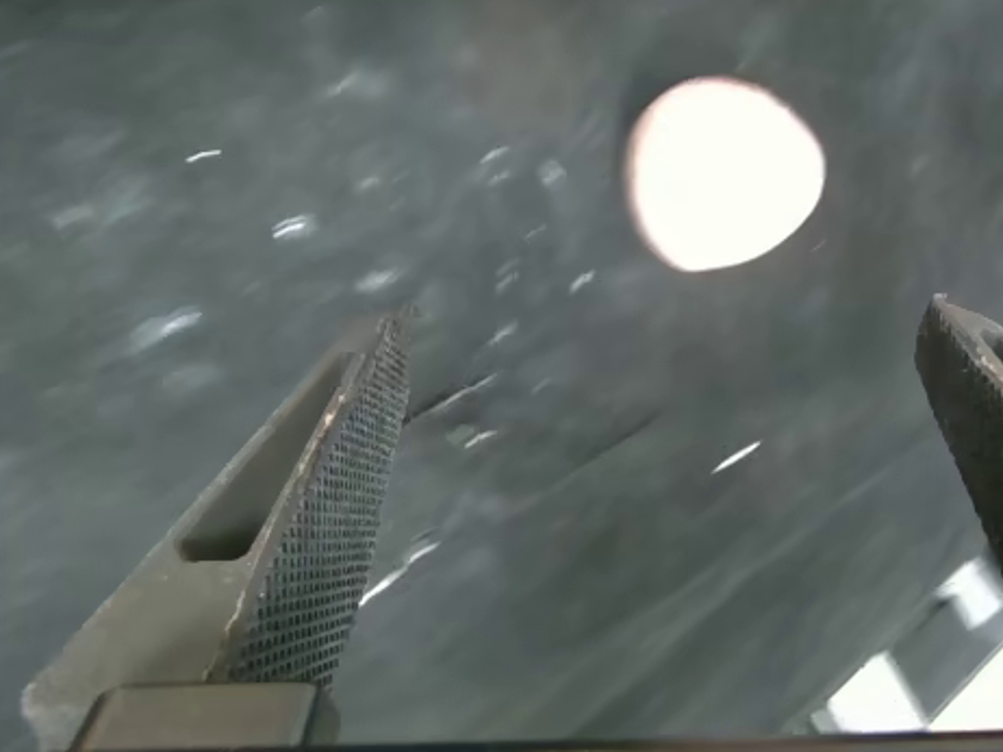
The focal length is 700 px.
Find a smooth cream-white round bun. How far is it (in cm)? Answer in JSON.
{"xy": [728, 164], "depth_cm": 25.1}
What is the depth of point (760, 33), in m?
0.282
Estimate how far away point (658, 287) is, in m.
0.284
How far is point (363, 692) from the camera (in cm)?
25.2
